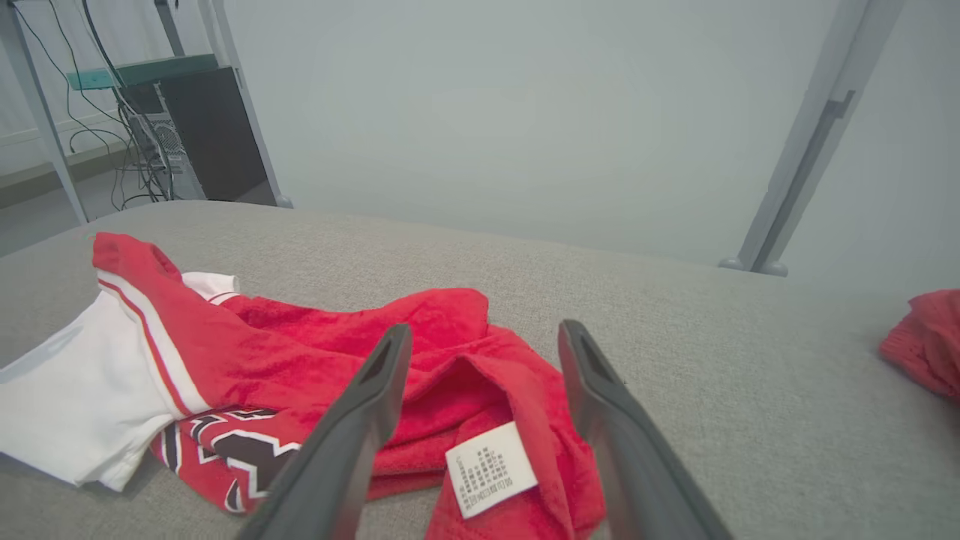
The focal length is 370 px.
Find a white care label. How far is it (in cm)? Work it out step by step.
Location: (488, 463)
Endpoints: (453, 485), (526, 454)
Size in the image = sqrt((526 - 453)**2 + (485 - 454)**2) = 79 px
Real size ~ 3.1 cm
Depth = focal length * real size / size in the image = 370 * 3.1 / 79 = 14.5 cm
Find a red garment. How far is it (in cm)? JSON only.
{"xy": [265, 358], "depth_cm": 21.0}
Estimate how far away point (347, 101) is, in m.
0.684
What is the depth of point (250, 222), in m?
0.445
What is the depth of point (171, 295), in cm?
21.7
